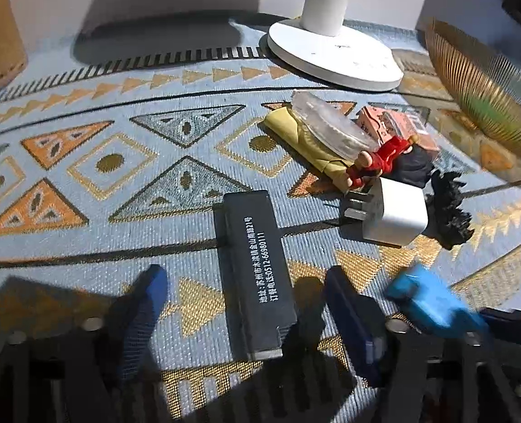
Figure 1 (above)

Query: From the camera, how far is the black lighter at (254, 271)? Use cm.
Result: approximately 12.1 cm
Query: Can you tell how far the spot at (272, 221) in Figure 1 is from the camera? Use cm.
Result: approximately 13.7 cm
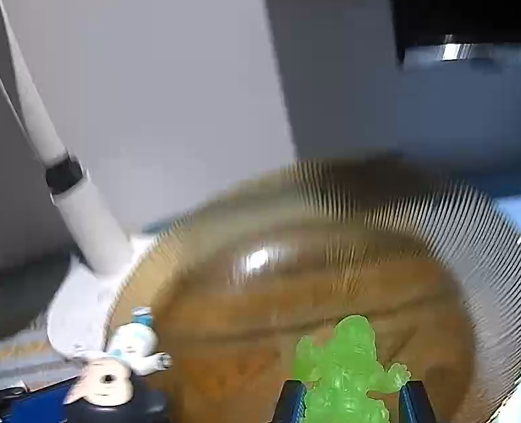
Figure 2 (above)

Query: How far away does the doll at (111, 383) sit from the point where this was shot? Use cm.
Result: approximately 14.7 cm
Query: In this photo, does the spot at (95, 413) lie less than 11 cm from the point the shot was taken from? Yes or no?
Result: no
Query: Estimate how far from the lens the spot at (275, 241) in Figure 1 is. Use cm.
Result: approximately 13.0 cm
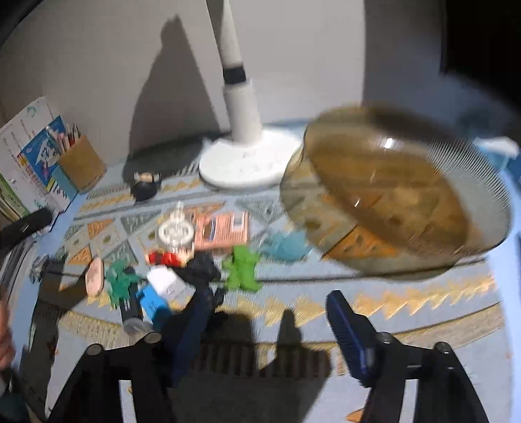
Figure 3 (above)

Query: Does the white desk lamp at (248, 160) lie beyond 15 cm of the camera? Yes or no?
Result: yes
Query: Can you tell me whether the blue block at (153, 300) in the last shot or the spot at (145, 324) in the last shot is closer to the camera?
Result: the spot at (145, 324) in the last shot
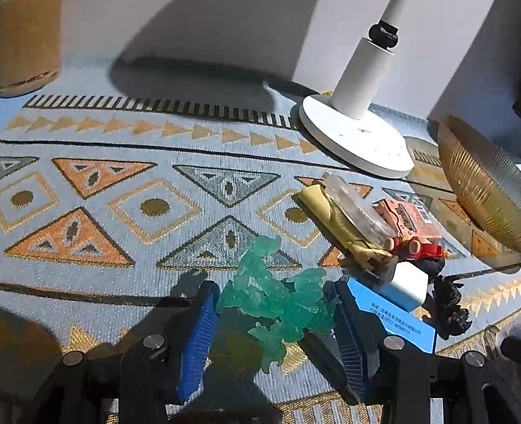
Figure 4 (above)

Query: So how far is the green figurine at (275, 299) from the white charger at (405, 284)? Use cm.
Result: approximately 9.2 cm
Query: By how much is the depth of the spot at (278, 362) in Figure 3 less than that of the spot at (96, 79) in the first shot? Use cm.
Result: 6.5 cm
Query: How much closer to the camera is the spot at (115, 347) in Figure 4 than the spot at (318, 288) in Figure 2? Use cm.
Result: 20.9 cm
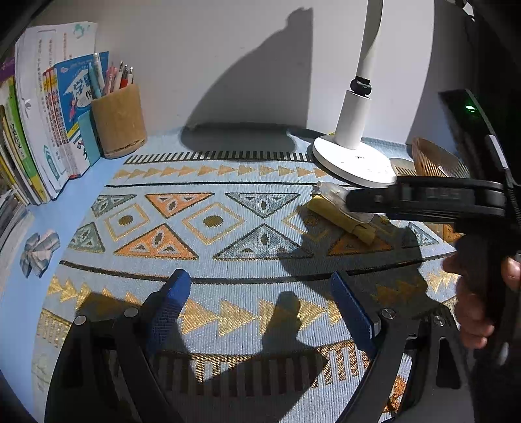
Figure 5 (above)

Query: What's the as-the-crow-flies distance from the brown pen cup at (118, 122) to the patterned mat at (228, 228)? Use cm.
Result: approximately 27.2 cm
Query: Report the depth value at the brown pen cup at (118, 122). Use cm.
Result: approximately 24.6 cm
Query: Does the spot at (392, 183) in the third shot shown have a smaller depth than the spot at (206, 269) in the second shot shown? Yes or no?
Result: yes
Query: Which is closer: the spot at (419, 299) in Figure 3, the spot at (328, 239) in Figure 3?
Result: the spot at (419, 299) in Figure 3
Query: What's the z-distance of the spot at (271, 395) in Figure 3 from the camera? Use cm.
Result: approximately 12.3 cm
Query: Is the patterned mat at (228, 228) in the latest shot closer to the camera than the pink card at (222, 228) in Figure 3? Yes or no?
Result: yes
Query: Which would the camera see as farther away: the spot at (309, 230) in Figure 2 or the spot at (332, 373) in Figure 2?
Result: the spot at (309, 230) in Figure 2
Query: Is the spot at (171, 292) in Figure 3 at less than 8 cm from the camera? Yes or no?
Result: no
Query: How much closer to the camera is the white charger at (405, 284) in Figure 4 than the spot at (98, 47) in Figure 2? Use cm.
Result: 19.7 cm
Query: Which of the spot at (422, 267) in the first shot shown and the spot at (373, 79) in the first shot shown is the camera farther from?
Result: the spot at (373, 79) in the first shot shown
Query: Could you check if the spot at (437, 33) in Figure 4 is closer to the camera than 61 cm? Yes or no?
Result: yes
